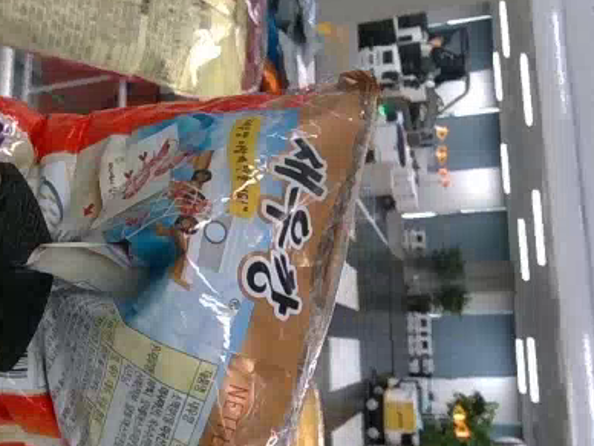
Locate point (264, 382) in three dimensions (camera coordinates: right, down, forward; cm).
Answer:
(-0.9, 4.1, 15.3)

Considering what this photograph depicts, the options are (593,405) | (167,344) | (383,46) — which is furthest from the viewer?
(383,46)

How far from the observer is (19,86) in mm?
417

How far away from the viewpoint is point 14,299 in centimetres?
14.6

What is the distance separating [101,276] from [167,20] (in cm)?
23.6

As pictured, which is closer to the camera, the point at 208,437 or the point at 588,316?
the point at 208,437

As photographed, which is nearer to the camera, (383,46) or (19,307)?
(19,307)

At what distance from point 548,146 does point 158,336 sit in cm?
22.7

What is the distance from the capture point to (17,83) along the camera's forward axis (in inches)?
16.43

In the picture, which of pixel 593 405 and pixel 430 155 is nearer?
pixel 593 405

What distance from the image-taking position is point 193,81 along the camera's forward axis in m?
0.365

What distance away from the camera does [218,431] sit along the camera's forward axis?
14.8 cm

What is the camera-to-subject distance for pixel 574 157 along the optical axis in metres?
0.296

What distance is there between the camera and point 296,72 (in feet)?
5.505

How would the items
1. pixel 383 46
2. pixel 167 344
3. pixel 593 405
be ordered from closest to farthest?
pixel 167 344 < pixel 593 405 < pixel 383 46

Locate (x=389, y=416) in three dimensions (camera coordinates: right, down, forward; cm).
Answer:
(108.0, 226.9, 701.7)

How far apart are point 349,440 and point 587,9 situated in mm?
6200

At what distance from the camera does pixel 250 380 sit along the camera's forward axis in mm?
152

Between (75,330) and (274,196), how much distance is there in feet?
0.216

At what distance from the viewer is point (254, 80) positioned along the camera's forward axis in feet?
1.327

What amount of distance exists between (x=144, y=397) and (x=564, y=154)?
23.5 cm

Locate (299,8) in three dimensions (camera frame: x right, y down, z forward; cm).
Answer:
(0.4, -57.2, 165.3)

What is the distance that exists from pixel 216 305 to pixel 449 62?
7.045ft
